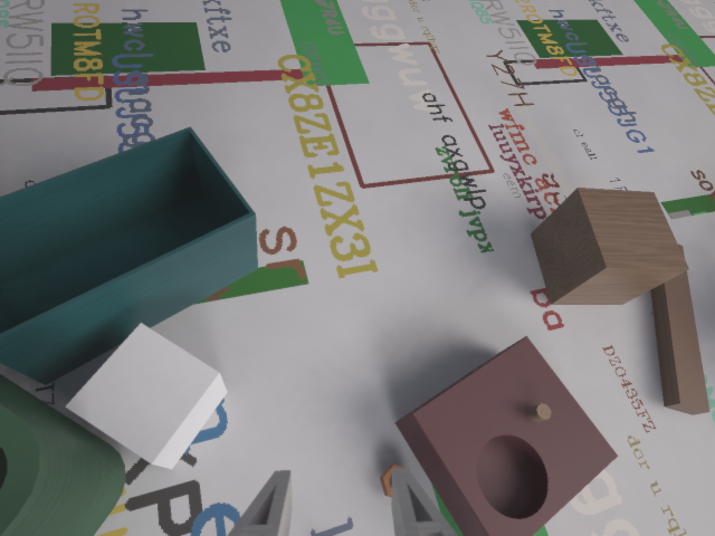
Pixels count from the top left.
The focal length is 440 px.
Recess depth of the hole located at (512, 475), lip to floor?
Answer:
Approx. 11 mm
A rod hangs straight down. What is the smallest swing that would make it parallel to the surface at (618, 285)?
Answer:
Approx. 0 deg
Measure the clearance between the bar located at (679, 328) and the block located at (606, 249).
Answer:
Approx. 21 mm
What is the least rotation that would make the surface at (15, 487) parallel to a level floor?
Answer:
Approx. 0 deg
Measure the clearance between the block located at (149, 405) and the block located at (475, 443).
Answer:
Approx. 81 mm
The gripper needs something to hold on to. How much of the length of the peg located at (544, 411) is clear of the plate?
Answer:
Approx. 7 mm
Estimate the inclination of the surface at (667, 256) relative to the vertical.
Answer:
Approx. 90 deg
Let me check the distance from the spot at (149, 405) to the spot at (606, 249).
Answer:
Approx. 221 mm
